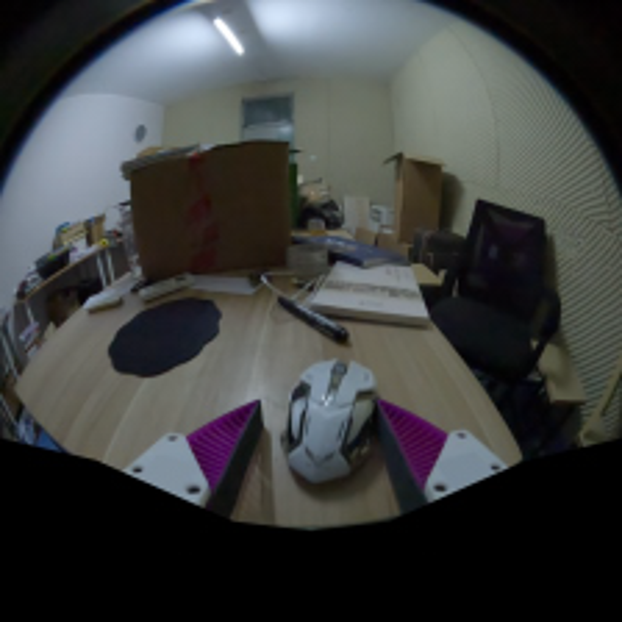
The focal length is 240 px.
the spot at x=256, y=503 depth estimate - 12.2 centimetres
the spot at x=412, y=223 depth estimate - 187.3 centimetres
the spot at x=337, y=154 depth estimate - 307.1 centimetres
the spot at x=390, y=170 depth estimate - 314.5 centimetres
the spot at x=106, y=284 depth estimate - 184.6 centimetres
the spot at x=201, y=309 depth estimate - 38.4 centimetres
